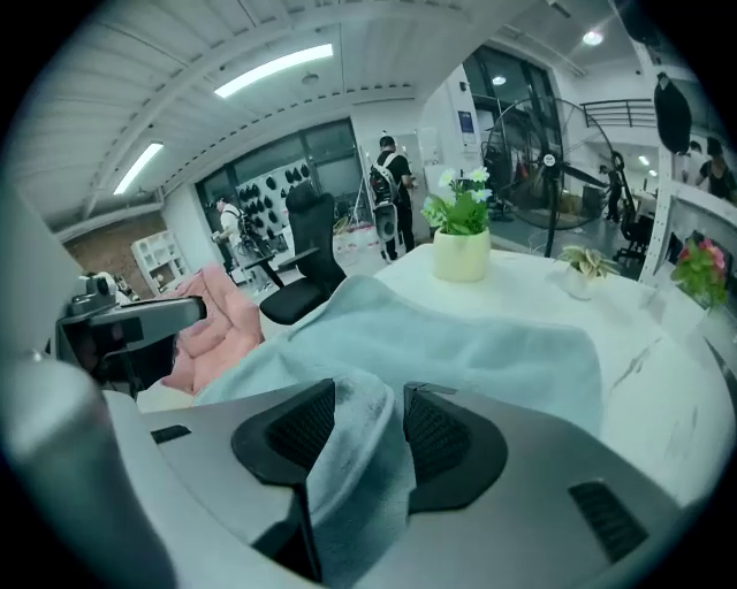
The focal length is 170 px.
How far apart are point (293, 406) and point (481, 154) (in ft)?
14.21

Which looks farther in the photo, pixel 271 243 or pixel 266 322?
pixel 271 243

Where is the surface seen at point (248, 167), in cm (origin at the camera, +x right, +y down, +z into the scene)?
(-240.5, -259.7, 254.0)

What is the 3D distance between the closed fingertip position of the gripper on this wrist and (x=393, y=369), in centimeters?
5.6

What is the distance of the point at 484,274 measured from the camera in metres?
0.26

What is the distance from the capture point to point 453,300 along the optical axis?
0.24m

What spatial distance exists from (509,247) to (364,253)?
213.0 cm

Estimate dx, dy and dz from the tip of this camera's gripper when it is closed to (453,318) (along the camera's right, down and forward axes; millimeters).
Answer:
(106, -30, 88)

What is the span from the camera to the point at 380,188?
178.9 cm

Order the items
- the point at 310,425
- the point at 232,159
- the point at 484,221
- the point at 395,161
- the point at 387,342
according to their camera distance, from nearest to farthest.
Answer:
the point at 310,425 → the point at 387,342 → the point at 484,221 → the point at 395,161 → the point at 232,159

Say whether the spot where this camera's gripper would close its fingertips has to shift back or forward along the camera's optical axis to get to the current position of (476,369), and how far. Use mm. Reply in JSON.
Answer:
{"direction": "forward", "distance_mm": 25}

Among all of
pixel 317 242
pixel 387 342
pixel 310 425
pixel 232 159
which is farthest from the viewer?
pixel 232 159

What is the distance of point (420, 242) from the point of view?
8.992 ft

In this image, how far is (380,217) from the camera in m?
1.98

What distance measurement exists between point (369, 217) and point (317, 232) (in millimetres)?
2396

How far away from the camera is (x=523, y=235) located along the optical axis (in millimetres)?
1770

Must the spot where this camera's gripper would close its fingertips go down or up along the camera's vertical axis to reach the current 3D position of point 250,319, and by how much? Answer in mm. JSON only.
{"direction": "down", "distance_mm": 54}

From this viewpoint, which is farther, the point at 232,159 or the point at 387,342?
the point at 232,159

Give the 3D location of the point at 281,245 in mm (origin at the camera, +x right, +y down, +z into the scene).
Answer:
(-1844, -1105, 3335)

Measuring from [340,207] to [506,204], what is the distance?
11.145ft

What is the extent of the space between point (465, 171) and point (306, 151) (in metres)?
2.99

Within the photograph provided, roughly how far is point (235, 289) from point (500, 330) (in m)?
1.29

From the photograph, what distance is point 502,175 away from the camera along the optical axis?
2470mm

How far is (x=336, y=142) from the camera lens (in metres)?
2.56

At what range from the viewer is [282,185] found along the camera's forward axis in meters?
2.83

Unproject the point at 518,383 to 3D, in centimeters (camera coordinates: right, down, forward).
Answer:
(12.3, 7.1, 10.9)

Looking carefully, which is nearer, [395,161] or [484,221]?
[484,221]
